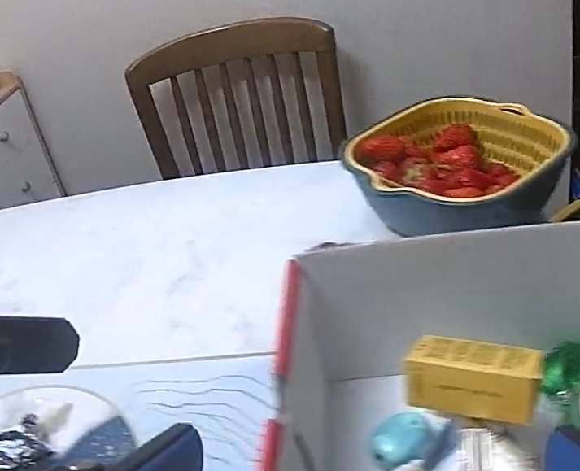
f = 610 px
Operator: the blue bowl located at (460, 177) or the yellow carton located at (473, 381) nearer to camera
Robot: the yellow carton
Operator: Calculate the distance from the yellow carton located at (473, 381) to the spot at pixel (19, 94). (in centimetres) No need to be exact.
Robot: 137 cm
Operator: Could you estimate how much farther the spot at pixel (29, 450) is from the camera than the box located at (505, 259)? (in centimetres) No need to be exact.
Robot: 6 cm
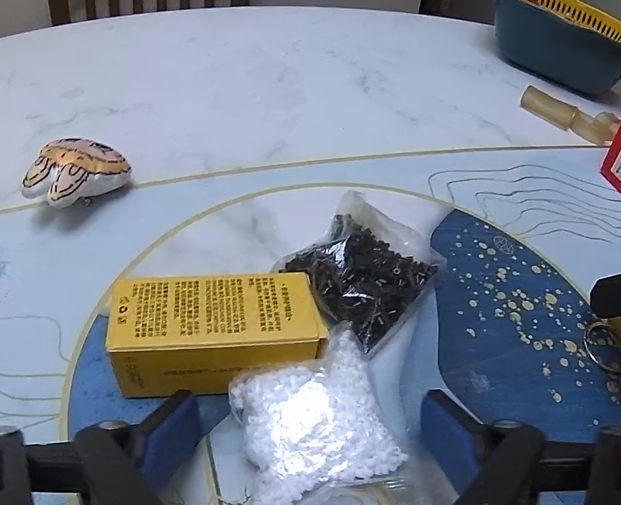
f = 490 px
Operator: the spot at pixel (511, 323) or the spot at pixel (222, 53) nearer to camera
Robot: the spot at pixel (511, 323)
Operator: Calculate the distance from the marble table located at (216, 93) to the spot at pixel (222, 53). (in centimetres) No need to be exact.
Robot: 7 cm
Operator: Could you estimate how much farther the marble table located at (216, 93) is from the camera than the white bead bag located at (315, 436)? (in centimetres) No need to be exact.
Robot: 20 cm
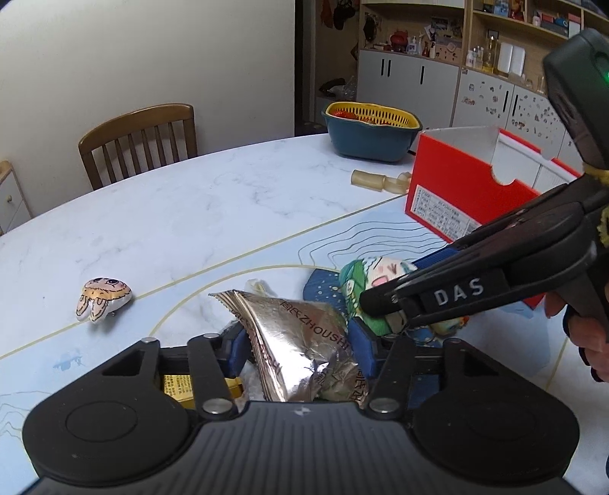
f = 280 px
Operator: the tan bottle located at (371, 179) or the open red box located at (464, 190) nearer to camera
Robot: the open red box
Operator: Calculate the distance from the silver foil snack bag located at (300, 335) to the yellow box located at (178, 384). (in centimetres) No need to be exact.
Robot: 8 cm
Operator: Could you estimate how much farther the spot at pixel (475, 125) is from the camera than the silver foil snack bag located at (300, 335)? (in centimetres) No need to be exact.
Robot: 139 cm
